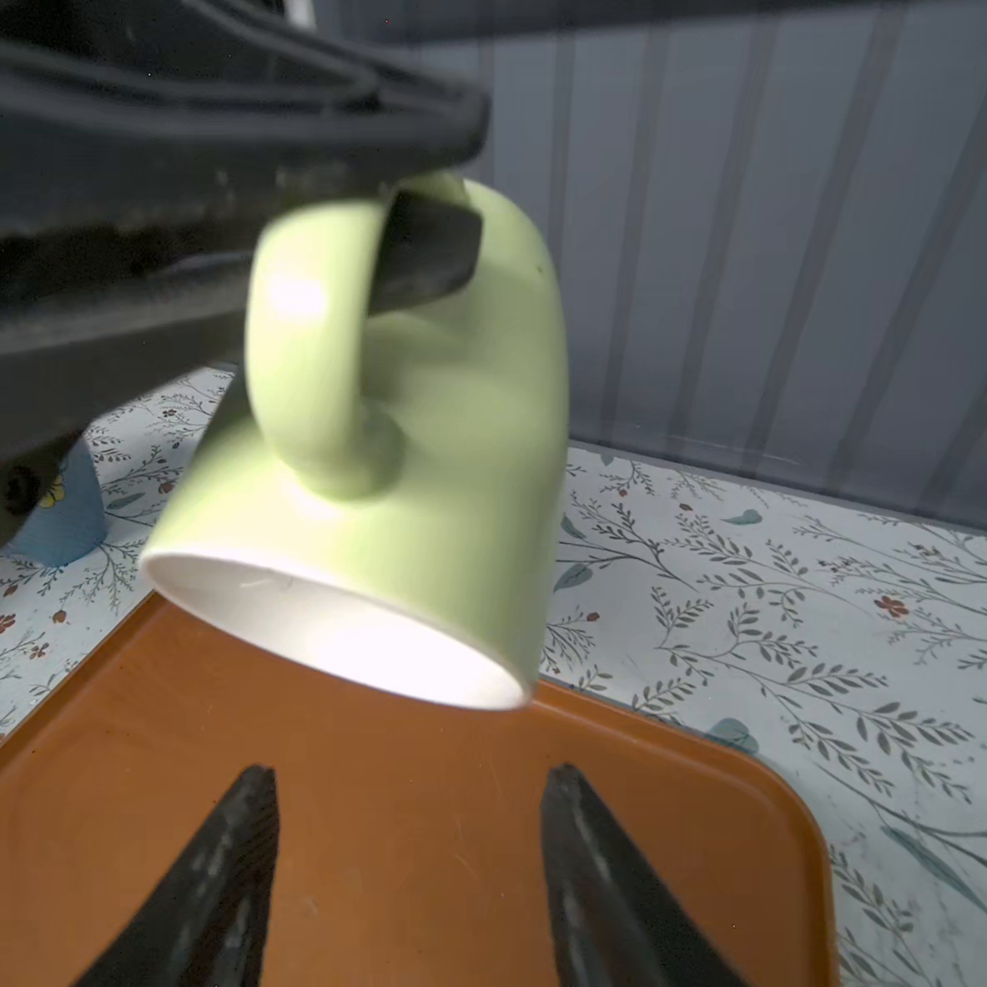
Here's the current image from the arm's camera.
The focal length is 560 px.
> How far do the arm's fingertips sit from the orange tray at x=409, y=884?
approx. 18.2 centimetres
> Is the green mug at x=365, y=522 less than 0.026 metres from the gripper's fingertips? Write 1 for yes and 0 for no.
0
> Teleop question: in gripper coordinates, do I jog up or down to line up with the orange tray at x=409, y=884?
down
